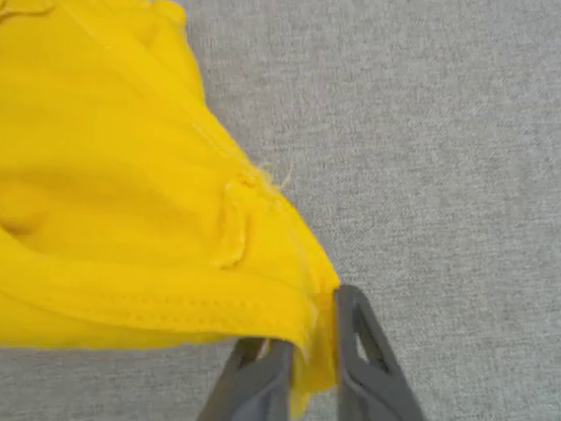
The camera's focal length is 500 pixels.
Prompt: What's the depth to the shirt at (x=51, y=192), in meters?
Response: I'd say 0.147 meters.

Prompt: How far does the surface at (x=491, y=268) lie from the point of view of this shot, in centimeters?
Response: Somewhere near 14.8 centimeters.

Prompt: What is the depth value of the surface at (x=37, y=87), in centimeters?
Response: Somewhere near 15.9 centimeters.

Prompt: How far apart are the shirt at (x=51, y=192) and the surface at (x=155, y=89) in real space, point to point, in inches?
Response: approx 1.7 inches

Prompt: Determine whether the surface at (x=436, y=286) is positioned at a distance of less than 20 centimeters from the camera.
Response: Yes.

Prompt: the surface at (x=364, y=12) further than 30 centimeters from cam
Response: No.

